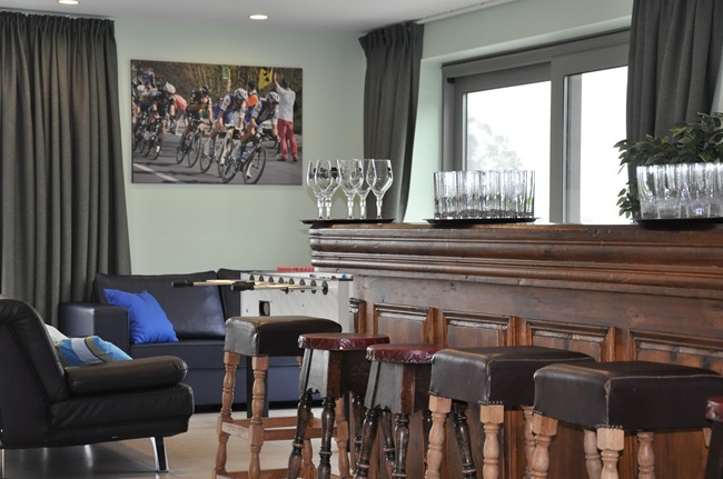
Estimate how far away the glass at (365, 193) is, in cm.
568.0
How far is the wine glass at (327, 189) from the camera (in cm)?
562.0
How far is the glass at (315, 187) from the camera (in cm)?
571.0
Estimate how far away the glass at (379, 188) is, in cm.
560.0
